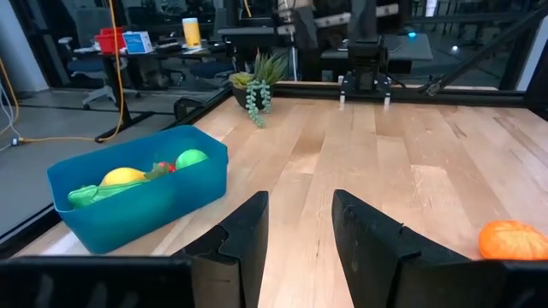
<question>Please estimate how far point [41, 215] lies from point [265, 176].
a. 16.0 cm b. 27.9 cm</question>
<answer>b. 27.9 cm</answer>
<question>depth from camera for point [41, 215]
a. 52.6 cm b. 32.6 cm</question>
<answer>b. 32.6 cm</answer>
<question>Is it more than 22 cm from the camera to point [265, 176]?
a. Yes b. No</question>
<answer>a. Yes</answer>
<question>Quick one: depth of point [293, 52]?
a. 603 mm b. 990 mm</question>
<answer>b. 990 mm</answer>
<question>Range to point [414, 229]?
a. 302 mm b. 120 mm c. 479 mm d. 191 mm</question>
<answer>a. 302 mm</answer>
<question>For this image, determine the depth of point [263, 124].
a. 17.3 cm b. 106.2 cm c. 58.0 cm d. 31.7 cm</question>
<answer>c. 58.0 cm</answer>
